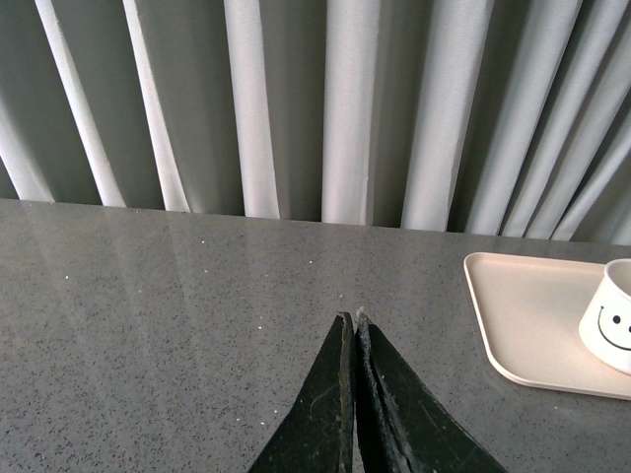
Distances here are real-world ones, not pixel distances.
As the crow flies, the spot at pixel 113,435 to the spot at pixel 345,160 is 43.3 cm.
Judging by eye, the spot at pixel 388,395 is 7.0 cm from the camera.
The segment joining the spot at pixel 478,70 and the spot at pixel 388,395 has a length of 51.6 cm.
